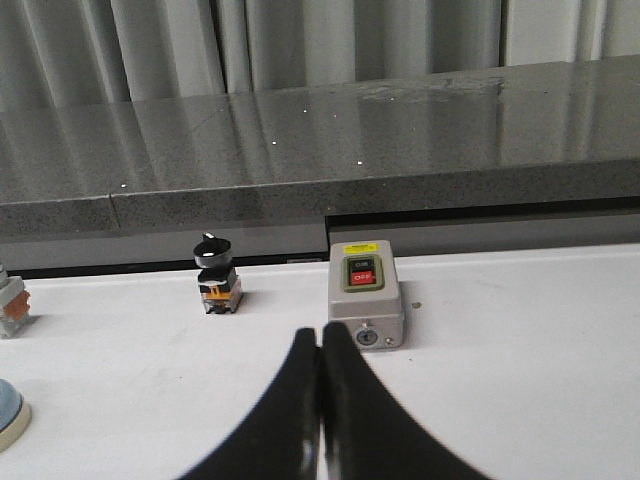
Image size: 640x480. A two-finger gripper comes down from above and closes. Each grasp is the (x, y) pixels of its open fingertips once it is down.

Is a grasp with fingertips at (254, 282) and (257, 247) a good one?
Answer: No

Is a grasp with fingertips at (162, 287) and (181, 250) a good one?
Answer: No

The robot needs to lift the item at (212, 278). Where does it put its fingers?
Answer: [[185, 271], [245, 258]]

